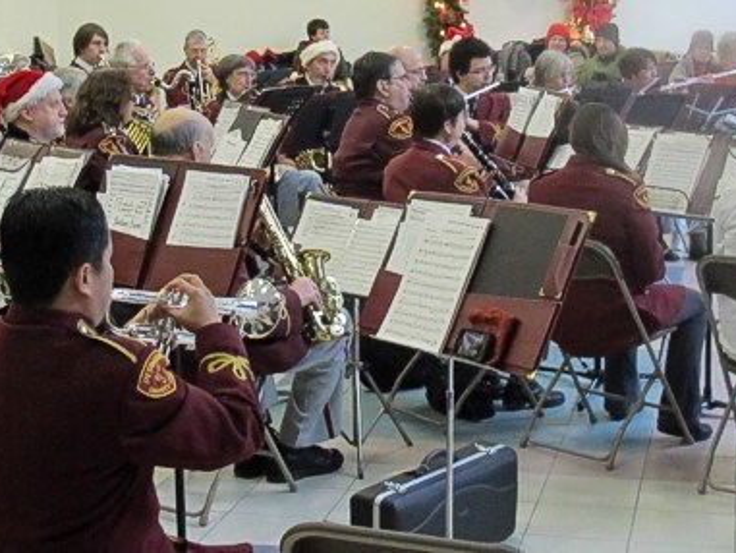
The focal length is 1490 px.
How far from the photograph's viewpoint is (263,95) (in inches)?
285

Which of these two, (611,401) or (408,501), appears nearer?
(408,501)

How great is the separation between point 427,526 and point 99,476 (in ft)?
5.36

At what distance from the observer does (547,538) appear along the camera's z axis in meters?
4.28

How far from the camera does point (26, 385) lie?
245 centimetres

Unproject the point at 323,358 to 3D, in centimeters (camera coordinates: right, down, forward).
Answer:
(-14, 25, 462)

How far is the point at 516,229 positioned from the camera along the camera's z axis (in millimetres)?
3393

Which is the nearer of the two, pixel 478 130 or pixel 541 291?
pixel 541 291

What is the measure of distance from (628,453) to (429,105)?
144cm

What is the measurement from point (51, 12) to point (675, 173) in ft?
28.1

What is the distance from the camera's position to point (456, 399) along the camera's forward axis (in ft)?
17.7

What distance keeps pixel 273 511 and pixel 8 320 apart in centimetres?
212

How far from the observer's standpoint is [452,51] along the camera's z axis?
27.2ft

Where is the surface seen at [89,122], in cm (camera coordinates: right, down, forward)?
(-108, -60, 576)

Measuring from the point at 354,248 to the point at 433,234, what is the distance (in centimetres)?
78

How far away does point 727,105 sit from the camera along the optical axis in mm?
8141

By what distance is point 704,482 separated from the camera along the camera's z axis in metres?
4.64

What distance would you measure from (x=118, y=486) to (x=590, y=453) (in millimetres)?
2846

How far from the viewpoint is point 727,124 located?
24.0ft

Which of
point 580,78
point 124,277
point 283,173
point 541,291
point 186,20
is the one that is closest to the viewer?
point 541,291

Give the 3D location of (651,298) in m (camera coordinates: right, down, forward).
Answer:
(0.94, 0.07, 5.02)

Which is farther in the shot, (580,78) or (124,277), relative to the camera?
(580,78)

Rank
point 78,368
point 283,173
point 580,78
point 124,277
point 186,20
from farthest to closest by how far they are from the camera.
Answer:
1. point 186,20
2. point 580,78
3. point 283,173
4. point 124,277
5. point 78,368
